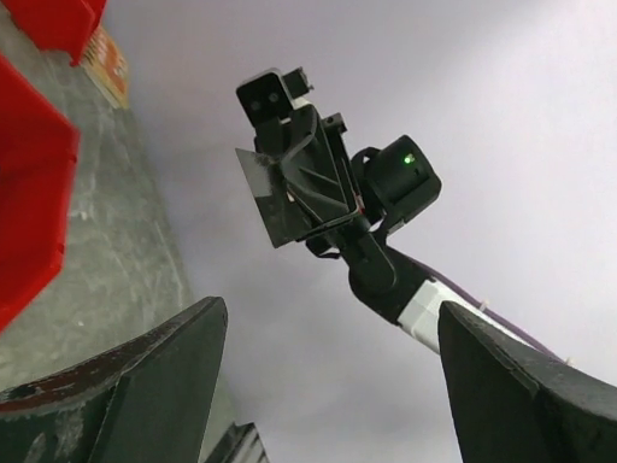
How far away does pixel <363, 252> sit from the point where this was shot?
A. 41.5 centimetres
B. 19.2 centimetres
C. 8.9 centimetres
A
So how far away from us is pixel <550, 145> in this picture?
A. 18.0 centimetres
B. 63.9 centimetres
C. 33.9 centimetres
B
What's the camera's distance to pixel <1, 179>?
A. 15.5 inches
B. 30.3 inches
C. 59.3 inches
A
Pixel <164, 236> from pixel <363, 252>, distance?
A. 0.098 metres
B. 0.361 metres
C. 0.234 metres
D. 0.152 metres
B
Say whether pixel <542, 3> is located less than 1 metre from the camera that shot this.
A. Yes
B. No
A
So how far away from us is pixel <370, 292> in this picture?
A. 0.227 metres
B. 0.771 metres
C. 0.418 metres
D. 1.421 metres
C
